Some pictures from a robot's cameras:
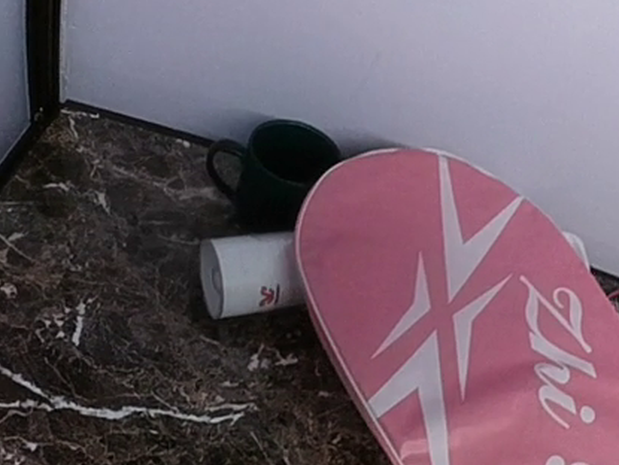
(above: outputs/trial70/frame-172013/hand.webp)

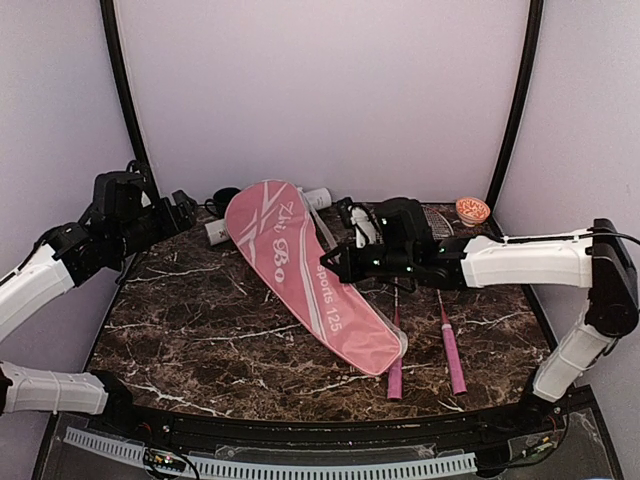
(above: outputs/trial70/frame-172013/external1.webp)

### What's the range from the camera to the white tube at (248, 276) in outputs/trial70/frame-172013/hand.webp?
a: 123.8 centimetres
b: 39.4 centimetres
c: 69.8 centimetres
b

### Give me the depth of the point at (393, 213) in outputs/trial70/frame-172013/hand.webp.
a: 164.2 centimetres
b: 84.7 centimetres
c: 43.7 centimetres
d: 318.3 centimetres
c

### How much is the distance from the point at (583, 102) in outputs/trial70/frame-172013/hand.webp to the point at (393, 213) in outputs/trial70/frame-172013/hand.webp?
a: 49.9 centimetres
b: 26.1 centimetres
b

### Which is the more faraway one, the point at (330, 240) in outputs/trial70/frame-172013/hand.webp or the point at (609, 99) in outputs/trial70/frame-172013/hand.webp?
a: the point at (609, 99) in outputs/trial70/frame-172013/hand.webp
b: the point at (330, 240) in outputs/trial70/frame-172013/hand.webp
a

